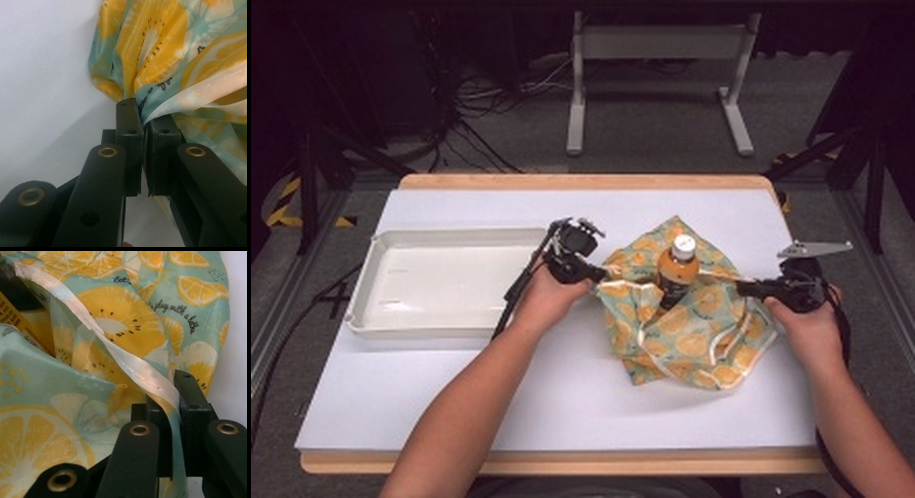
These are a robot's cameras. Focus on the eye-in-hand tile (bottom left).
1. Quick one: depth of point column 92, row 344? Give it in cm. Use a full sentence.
The camera sees point column 92, row 344 at a depth of 10.3 centimetres.
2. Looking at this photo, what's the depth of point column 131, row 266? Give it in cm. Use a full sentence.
Relative to the camera, point column 131, row 266 sits at a depth of 18.5 centimetres.
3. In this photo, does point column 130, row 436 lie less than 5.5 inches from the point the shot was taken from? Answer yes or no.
Yes.
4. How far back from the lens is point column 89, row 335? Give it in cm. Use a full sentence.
The depth of point column 89, row 335 is 9.9 centimetres.
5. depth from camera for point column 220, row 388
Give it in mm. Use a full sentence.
Point column 220, row 388 sits 138 millimetres from the camera.
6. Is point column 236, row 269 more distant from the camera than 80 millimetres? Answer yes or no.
Yes.
